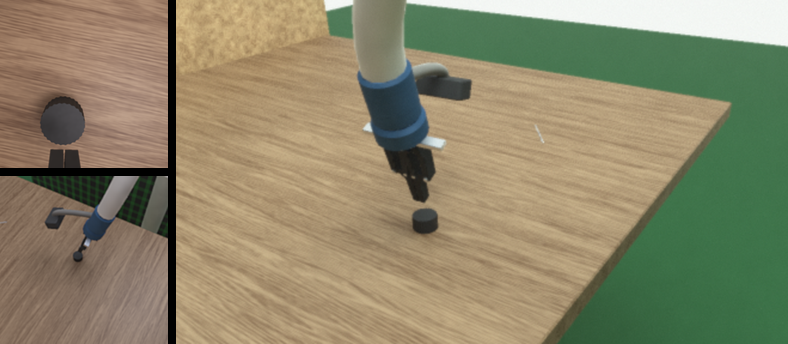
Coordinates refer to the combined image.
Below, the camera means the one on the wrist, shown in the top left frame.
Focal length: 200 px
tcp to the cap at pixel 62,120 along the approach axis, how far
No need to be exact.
0.03 metres.
